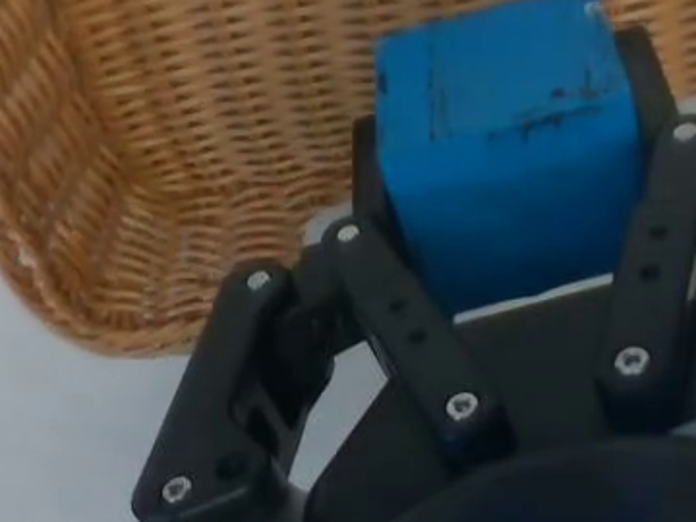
How far is it from the spot at (414, 22) over to the point at (327, 16)?
Answer:
2.8 cm
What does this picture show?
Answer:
It shows a black gripper holding a scuffed blue block over or in a woven basket.
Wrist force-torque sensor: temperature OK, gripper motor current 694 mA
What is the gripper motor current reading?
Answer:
694 mA
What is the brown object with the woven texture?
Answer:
It is a wicker basket.
Is distance camera to the point at (327, 16) smaller than 60 cm? Yes or no?
Answer:
yes
Roughly how far is the spot at (312, 209) from the spot at (93, 339) in the actual scene?
Answer:
8.7 cm
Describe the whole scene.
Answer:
A black robotic gripper holds a blue block with dark scuff marks on it. Behind the block is a brown wicker basket with curved sides. The basket sits on a pale, plain surface.
So how far away from us is the spot at (57, 209) in this picture?
Answer:
39.1 cm
